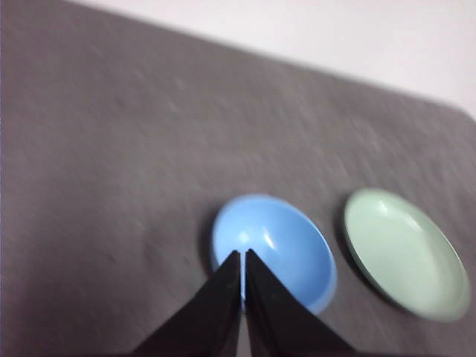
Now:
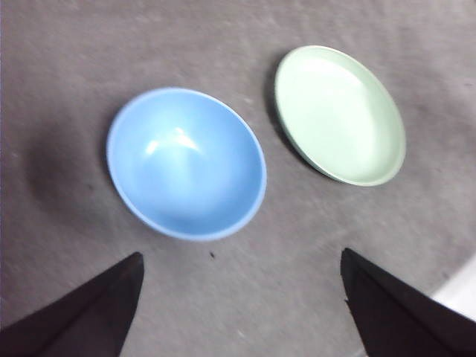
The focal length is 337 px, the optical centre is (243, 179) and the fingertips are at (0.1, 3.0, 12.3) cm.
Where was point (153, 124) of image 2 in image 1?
[248, 223]
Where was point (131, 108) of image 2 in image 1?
[236, 205]
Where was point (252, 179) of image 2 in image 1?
[320, 281]
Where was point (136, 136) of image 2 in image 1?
[234, 228]
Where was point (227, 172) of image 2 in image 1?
[299, 272]
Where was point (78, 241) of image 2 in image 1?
[168, 300]
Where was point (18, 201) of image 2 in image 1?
[133, 259]
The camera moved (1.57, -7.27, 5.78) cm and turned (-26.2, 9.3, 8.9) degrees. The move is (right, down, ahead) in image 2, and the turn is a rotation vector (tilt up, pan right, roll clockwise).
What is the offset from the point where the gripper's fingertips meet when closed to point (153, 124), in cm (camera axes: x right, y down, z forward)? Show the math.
In image 1: (248, 223)
Lens distortion: small
Corrected for the turn = (248, 223) rotated by (26.2, -9.3, -8.9) degrees = (186, 68)
Disparity in y = 68 - 124 = -56 px
Pixels from centre = 68 - 179 = -111 px
Depth = (focal length * move down - pixels from centre * move ahead) / disparity = (337 * (-7.27) - (-111) * 5.78) / (-56) = (-2449.99 - (-641.58)) / (-56) = -1808.41 / (-56) = 32.3 cm
Right of the camera = (x - centre x) * depth / focal length = (153 - 243) * 32.3 / 337 = -8.6 cm
Down from the camera = (y - centre y) * depth / focal length = (124 - 179) * 32.3 / 337 = -5.3 cm
Offset = (right, down, depth) - fingertips = (-8.6, -5.3, 32.3) - (0.1, 3.0, 12.3) = (-8.7, -8.3, 20.0) cm
If I closed now, would that point be between the fingertips? no
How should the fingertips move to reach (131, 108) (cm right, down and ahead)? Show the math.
In image 1: (236, 205)
Lens distortion: small
Corrected for the turn = (236, 205) rotated by (26.2, -9.3, -8.9) degrees = (169, 49)
Disparity in y = 49 - 108 = -59 px
Pixels from centre = 49 - 179 = -130 px
Depth = (focal length * move down - pixels from centre * move ahead) / disparity = (337 * (-7.27) - (-130) * 5.78) / (-59) = (-2449.99 - (-751.4)) / (-59) = -1698.59 / (-59) = 28.8 cm
Right of the camera = (x - centre x) * depth / focal length = (131 - 243) * 28.8 / 337 = -9.6 cm
Down from the camera = (y - centre y) * depth / focal length = (108 - 179) * 28.8 / 337 = -6.1 cm
Offset = (right, down, depth) - fingertips = (-9.6, -6.1, 28.8) - (0.1, 3.0, 12.3) = (-9.7, -9.1, 16.5) cm
If I closed now, would that point be between the fingertips? no
